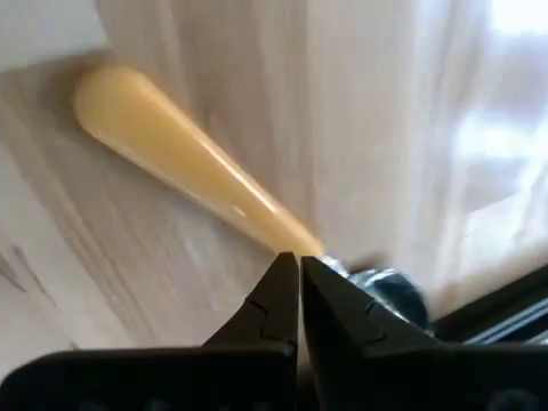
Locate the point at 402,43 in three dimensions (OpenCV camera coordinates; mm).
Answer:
(40, -50, 114)

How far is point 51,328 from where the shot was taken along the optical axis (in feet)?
0.398

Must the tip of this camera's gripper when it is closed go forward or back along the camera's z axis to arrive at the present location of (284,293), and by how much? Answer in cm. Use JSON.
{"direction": "back", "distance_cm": 3.2}

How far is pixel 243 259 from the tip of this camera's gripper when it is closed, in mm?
35

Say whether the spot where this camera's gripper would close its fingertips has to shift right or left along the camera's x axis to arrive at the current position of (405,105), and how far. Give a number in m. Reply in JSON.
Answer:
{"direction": "right", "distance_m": 0.036}

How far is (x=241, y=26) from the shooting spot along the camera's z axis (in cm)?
9.3

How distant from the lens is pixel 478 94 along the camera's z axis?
140 millimetres

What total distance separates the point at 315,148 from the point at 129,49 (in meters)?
0.063

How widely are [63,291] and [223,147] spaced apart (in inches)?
2.67

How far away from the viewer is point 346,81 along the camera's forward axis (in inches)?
4.48

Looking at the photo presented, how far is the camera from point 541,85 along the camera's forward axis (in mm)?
150

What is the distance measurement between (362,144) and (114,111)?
0.082 meters

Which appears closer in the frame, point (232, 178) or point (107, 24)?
point (107, 24)

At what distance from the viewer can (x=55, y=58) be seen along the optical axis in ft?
0.266

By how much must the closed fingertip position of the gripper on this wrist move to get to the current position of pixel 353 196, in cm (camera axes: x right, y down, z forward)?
(2.1, -2.1, 3.3)

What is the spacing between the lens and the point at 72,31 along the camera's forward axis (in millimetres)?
79

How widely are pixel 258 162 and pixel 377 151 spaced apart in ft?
0.153

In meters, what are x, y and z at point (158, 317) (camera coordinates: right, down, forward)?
(-0.043, 0.042, 0.136)

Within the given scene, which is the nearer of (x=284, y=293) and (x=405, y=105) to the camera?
(x=284, y=293)

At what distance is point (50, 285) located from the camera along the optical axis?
0.368ft

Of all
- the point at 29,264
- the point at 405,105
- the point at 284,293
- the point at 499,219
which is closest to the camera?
the point at 284,293

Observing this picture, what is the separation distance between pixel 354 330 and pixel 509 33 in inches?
4.91

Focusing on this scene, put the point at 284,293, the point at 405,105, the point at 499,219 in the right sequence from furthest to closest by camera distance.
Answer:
the point at 499,219, the point at 405,105, the point at 284,293

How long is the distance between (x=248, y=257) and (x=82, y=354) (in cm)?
10.4

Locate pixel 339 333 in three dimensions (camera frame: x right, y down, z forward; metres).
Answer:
(0.012, 0.024, 0.069)

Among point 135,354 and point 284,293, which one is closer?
point 135,354

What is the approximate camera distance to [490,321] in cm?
24.3
